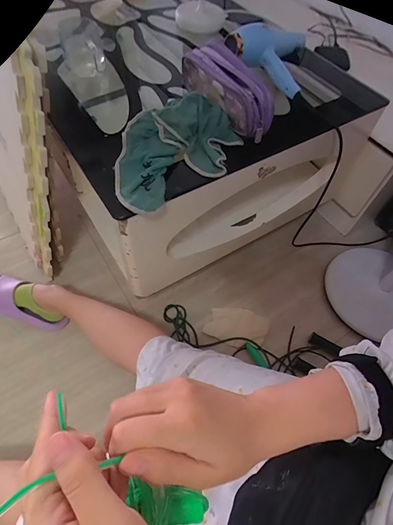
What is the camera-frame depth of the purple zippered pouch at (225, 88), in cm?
61.4
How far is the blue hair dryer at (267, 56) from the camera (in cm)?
72.1
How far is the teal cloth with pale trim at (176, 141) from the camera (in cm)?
58.1
